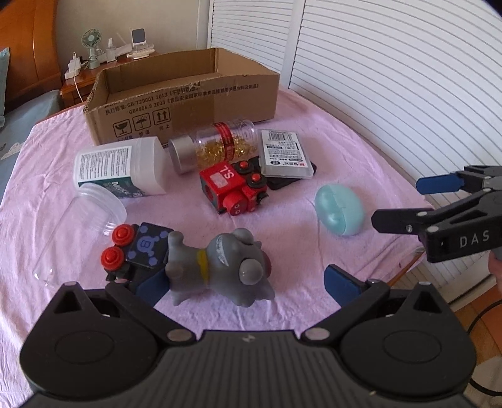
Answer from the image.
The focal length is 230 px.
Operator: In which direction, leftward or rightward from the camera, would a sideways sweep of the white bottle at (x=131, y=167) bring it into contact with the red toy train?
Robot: rightward
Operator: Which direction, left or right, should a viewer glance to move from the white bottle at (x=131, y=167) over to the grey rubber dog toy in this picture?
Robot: right
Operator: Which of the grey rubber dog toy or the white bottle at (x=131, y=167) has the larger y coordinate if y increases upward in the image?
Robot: the white bottle
